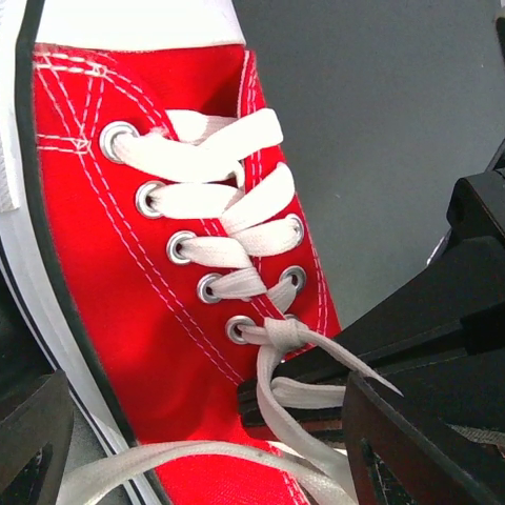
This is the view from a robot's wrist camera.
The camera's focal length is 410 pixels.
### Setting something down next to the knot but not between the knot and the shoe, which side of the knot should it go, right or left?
right

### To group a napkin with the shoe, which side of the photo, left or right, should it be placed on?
left

